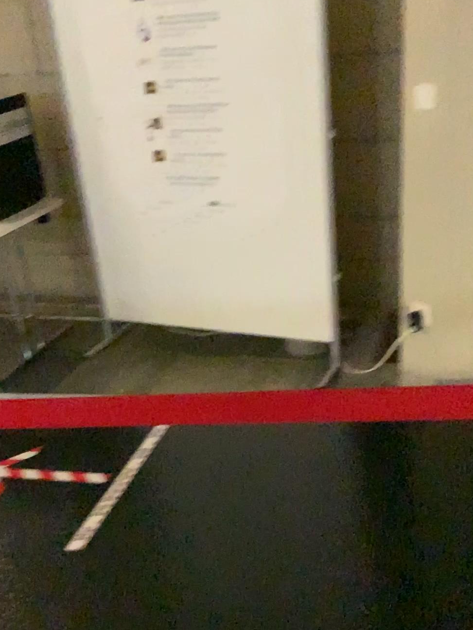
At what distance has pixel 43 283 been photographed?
454 cm

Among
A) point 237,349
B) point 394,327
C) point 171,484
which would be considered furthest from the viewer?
point 237,349

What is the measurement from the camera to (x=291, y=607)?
6.57 ft

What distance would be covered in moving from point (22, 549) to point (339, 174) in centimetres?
235

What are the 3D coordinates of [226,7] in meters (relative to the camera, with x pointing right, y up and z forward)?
(-0.04, 1.19, 2.99)

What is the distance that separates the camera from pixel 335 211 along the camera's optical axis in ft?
12.8

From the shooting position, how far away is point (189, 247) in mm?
3479

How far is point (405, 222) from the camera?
280 cm

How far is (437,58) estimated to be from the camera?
2567mm

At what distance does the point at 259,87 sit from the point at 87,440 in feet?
5.03

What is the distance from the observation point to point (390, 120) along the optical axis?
2.74m

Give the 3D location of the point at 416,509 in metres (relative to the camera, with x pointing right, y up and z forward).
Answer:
(0.53, -0.57, 2.27)

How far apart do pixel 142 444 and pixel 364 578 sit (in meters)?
1.07

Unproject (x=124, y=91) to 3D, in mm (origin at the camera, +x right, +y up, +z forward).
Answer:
(-479, 958, 3307)

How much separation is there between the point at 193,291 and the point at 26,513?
4.48ft

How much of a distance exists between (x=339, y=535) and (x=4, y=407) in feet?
4.52

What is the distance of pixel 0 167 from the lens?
381cm

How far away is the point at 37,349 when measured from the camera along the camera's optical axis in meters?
4.00

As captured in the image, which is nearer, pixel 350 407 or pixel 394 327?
pixel 350 407

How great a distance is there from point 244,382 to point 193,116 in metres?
1.15

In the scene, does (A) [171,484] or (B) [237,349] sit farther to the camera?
(B) [237,349]

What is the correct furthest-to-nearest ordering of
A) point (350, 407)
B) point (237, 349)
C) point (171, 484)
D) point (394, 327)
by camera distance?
1. point (237, 349)
2. point (394, 327)
3. point (171, 484)
4. point (350, 407)
